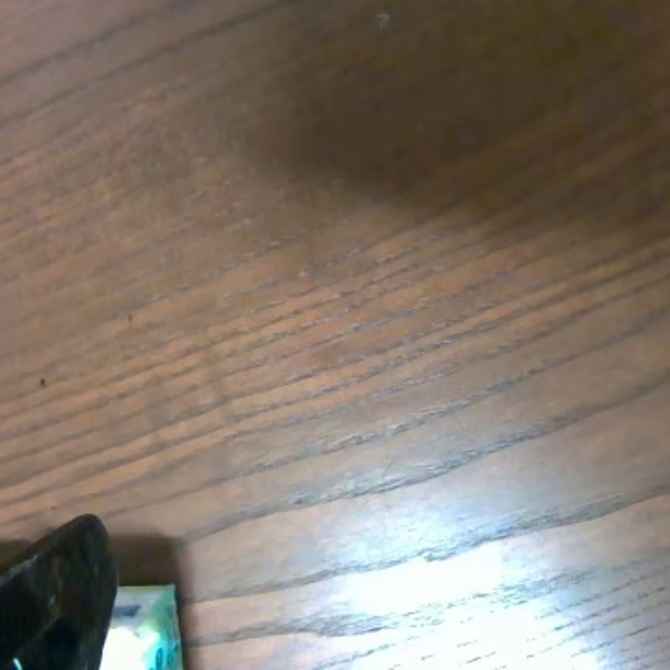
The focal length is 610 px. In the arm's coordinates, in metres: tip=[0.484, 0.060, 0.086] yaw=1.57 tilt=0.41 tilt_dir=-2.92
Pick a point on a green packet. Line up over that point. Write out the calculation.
Green packet: at (144, 626)
Spot straight below the gripper: (431, 435)
Gap right in the image ≈ -0.085 m
Gap up in the image ≈ -0.056 m
Image right, in the arm's axes = (cos(yaw), sin(yaw)) = (cos(1.57), sin(1.57)) = (0.001, 1.000)
Image up, in the arm's axes = (-sin(yaw), cos(yaw)) = (-1.000, 0.001)
Move = gap right · image right + gap up · image up = -0.085 · (0.001, 1.000) + (-0.056) · (-1.000, 0.001) = (0.056, -0.085) m
New position = tip + move = (0.484, 0.060) + (0.056, -0.085) = (0.540, -0.025) m
Length of the move = √(0.056² + (-0.085)²) = 0.102 m
Lined up already (within 0.02 m)? 0.102 ≥ 0.02, so no
